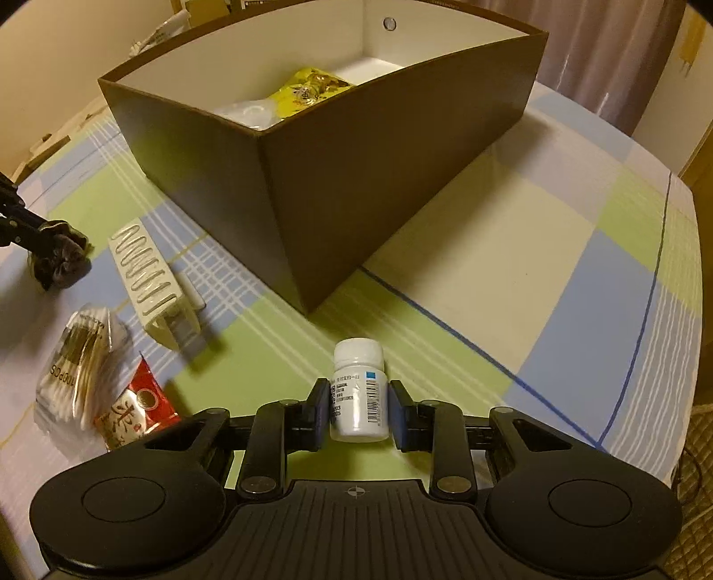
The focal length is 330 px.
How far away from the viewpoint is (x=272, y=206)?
0.11 meters

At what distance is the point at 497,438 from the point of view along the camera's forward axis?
0.08 meters

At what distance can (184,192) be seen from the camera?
18.8 cm

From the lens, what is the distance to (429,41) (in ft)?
0.97

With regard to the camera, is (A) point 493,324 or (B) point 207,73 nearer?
(A) point 493,324

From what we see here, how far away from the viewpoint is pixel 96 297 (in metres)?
0.20

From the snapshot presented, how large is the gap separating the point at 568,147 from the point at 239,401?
0.40 meters

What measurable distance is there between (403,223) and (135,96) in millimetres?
190

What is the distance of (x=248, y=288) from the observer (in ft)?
0.66

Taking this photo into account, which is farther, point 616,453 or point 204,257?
point 204,257

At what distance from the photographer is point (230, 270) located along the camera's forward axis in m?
0.21

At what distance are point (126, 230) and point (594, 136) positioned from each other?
1.642 feet

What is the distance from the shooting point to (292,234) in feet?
0.43

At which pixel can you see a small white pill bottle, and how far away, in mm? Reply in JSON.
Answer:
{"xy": [359, 393], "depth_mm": 128}

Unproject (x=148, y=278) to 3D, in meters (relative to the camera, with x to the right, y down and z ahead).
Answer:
(-0.111, -0.016, 0.153)

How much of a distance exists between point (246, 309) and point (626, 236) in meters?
0.32

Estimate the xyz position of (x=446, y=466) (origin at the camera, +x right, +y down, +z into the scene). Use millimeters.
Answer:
(19, 34, 64)

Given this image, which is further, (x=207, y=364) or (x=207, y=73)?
(x=207, y=73)
